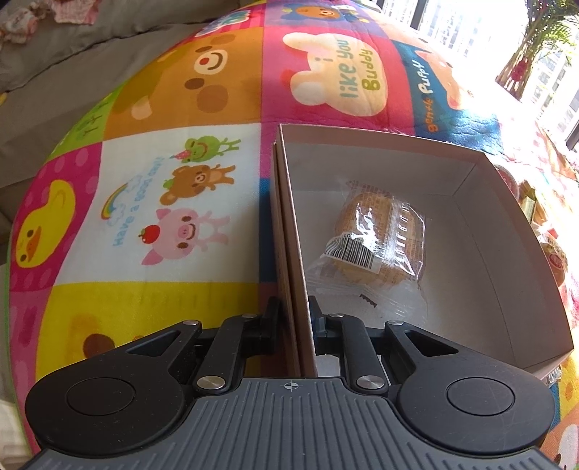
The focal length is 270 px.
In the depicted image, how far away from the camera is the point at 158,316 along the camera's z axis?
158 mm

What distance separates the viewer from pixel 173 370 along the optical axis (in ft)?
0.213

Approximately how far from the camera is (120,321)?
153mm

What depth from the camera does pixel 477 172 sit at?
197 mm

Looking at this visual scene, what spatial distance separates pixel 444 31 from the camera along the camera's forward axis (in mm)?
1783

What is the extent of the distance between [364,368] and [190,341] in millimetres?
55

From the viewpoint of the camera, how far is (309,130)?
172 mm

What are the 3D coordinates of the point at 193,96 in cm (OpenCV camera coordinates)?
(-11.2, -16.6, 27.2)

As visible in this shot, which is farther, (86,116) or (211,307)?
(86,116)

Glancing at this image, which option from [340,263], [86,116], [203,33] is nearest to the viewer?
[340,263]

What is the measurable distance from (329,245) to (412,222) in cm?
7.0

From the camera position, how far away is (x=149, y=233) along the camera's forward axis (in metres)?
0.197

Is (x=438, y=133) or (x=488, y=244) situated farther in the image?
(x=438, y=133)

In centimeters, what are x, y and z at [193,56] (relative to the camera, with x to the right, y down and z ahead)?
(-12.8, -24.3, 28.5)

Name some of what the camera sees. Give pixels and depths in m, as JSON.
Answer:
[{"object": "open pink box", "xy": [506, 253], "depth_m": 0.170}]

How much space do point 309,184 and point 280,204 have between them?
0.068 m

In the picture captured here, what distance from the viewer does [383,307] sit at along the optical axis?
0.167 metres

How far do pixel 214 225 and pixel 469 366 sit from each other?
7.32 inches
